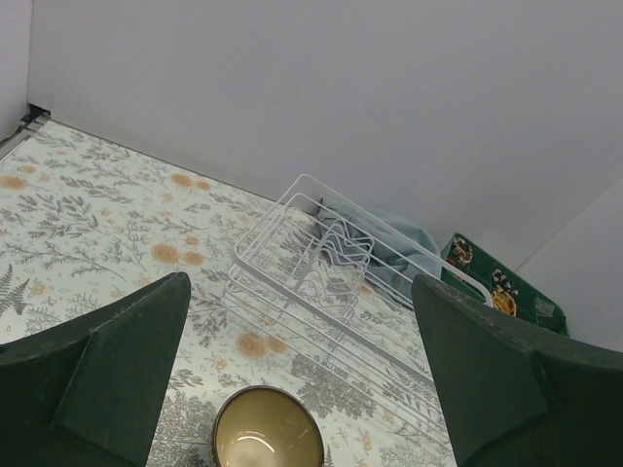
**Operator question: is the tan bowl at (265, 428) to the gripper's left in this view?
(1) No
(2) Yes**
(2) Yes

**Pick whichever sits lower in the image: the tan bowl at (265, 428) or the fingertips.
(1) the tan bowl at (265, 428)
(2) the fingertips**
(1) the tan bowl at (265, 428)

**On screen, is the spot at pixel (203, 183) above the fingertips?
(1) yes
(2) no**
(1) yes

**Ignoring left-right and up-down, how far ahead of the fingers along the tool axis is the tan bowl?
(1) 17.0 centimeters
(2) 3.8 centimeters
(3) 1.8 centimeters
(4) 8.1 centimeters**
(3) 1.8 centimeters

